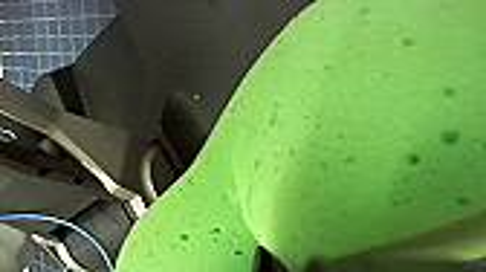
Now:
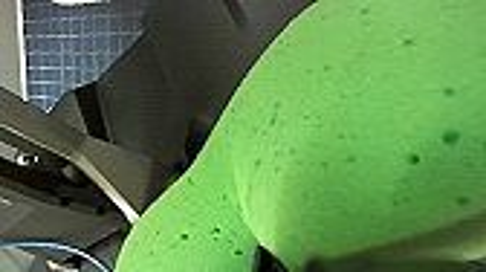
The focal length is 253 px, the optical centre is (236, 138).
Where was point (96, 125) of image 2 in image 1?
[73, 103]
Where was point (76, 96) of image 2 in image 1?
[53, 79]
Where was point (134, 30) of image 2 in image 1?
[111, 12]
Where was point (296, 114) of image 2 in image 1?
moved
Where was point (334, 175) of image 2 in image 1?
moved
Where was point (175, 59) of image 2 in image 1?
[148, 37]
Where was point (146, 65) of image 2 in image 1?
[121, 45]
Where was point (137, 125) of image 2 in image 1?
[114, 105]
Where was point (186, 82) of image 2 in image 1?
[160, 60]
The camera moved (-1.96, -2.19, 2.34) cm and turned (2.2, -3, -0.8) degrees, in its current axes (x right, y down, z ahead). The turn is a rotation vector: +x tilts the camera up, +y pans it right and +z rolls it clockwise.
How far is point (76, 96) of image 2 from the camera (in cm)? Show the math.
Same point in image 1: (53, 79)
Lens distortion: small
With the camera's turn undone = (53, 79) rotated by (-2.2, 3, 0.8) degrees = (75, 89)
Parallax in y = 89 - 96 = -7 px, too small to triangulate
Estimated depth ≈ 45.2 cm
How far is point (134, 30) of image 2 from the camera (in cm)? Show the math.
Same point in image 1: (111, 12)
Lens distortion: small
With the camera's turn undone = (111, 12) rotated by (-2.2, 3, 0.8) degrees = (131, 25)
Parallax in y = 25 - 30 = -5 px, too small to triangulate
Estimated depth ≈ 68.8 cm
